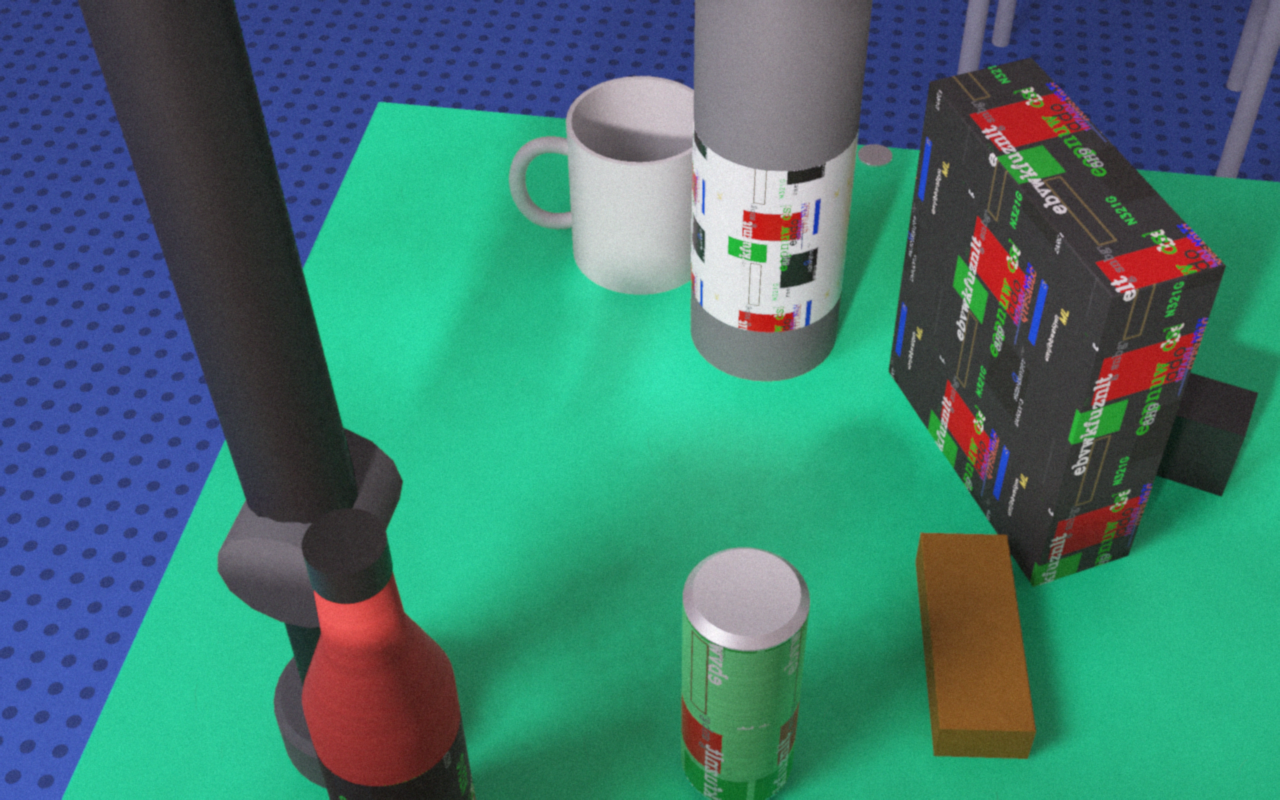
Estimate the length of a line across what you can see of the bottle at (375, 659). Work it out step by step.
Real size: about 5.1 cm
Edges: (308, 672), (441, 648)
Size in the image = sqrt((441 - 308)^2 + (672 - 648)^2) = 135 px
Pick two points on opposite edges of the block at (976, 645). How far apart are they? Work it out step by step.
Real size: about 4.8 cm
Edges: (924, 650), (1022, 641)
Size in the image = sqrt((1022 - 924)^2 + (650 - 641)^2) = 98 px
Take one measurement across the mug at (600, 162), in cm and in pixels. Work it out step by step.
Real size: about 12.2 cm
Edges: (599, 284), (602, 83)
Size in the image = sqrt((602 - 599)^2 + (284 - 83)^2) = 201 px
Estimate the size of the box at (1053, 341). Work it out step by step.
Real size: about 23.5 cm
Edges: (1021, 569), (1085, 115)
Size in the image = sqrt((1085 - 1021)^2 + (569 - 115)^2) = 458 px
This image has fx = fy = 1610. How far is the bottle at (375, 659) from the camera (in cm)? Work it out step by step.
Distance = focal length * real size / size in the image = 1610 * 5.1 / 135 = 60.8 cm
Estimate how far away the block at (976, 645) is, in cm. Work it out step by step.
Distance = focal length * real size / size in the image = 1610 * 4.8 / 98 = 78.9 cm
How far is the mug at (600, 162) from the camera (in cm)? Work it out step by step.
Distance = focal length * real size / size in the image = 1610 * 12.2 / 201 = 97.7 cm
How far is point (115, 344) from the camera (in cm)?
221.5
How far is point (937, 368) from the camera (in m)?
0.877
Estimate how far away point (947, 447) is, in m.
0.892
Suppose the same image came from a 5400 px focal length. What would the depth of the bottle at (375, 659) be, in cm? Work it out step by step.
Distance = focal length * real size / size in the image = 5400 * 5.1 / 135 = 204.0 cm
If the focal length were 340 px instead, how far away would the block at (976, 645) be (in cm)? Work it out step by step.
Distance = focal length * real size / size in the image = 340 * 4.8 / 98 = 16.7 cm
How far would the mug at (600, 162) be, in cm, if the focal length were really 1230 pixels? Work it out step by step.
Distance = focal length * real size / size in the image = 1230 * 12.2 / 201 = 74.7 cm
